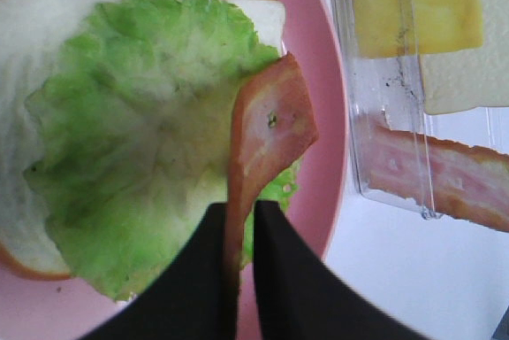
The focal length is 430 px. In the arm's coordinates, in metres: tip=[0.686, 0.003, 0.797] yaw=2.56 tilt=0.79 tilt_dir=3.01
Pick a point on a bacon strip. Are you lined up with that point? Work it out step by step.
Bacon strip: at (478, 188)
Where the gripper would land if lowered vertically: (156, 203)
Gap right in the picture ≈ 0.167 m
Gap up in the picture ≈ -0.008 m (measured in the arm's xy plane; from this camera angle, the point appears above the landing spot)
Picture right, in the arm's axes = (cos(yaw), sin(yaw)) = (cos(2.56), sin(2.56)) = (-0.836, 0.549)
Picture up, in the arm's axes = (-sin(yaw), cos(yaw)) = (-0.549, -0.836)
Move = gap right * picture right + gap up * picture up = 0.167 * (-0.836, 0.549) + (-0.008) * (-0.549, -0.836) = (-0.135, 0.098) m
New position = tip + move = (0.686, 0.003) + (-0.135, 0.098) = (0.551, 0.101) m
Distance to move = sqrt((-0.135)^2 + 0.098^2) = 0.167 m
Lined up (within 0.02 m)? 0.167 >= 0.02, so no
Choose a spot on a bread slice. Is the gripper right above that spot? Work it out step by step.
Bread slice: at (15, 24)
Where the gripper would land if lowered vertically: (156, 203)
Gap right in the picture ≈ -0.042 m
Gap up in the picture ≈ 0.056 m
Picture right, in the arm's axes = (cos(yaw), sin(yaw)) = (cos(2.56), sin(2.56)) = (-0.836, 0.549)
Picture up, in the arm's axes = (-sin(yaw), cos(yaw)) = (-0.549, -0.836)
Move = gap right * picture right + gap up * picture up = -0.042 * (-0.836, 0.549) + 0.056 * (-0.549, -0.836) = (0.004, -0.070) m
New position = tip + move = (0.686, 0.003) + (0.004, -0.070) = (0.690, -0.067) m
Distance to move = sqrt(0.004^2 + (-0.070)^2) = 0.070 m
Lined up (within 0.02 m)? 0.070 >= 0.02, so no
